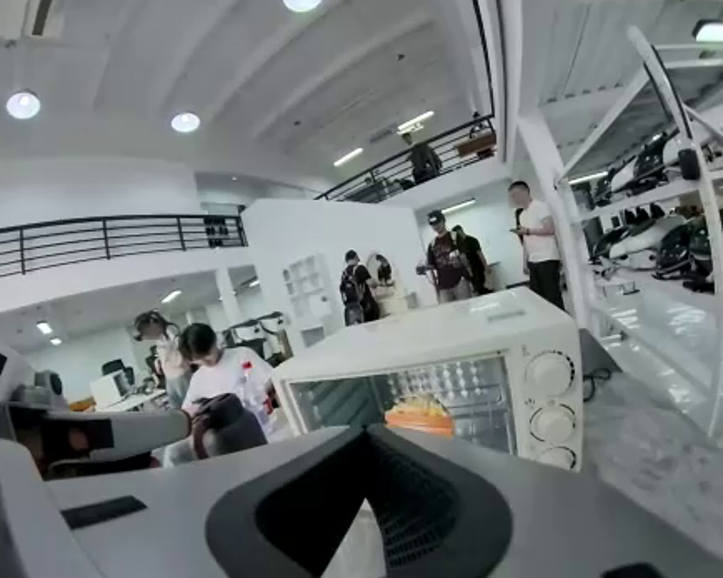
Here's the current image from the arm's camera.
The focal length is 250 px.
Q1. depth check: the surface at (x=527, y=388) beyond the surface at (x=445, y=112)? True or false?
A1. false

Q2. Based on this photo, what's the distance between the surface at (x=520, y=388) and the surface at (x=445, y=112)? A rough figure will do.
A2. 6.6 m

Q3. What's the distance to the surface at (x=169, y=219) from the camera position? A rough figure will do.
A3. 4.2 m

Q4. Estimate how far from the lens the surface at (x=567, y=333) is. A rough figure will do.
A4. 0.2 m

